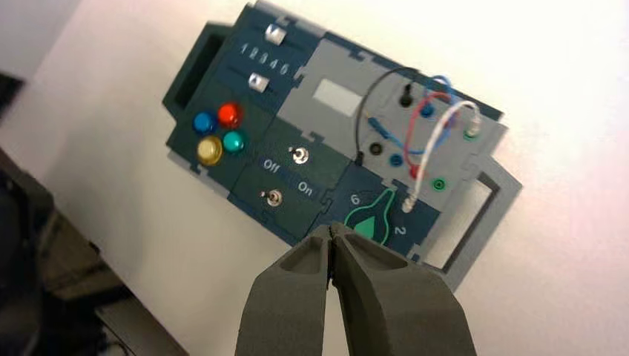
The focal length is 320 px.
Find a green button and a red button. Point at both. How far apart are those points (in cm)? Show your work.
Green button: pixel (233, 141), depth ≈ 35.1 cm
Red button: pixel (228, 114), depth ≈ 35.6 cm
Difference in the image plane ≈ 3.1 cm
Depth difference = 35.6 − 35.1 = 0.5 cm
Total distance = √(difference in the image plane² + depth difference²) = √(3.1² + 0.5²) = 3.1 cm
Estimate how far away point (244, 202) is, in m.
0.35
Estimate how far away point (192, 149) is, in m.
0.38
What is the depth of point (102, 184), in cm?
52.2
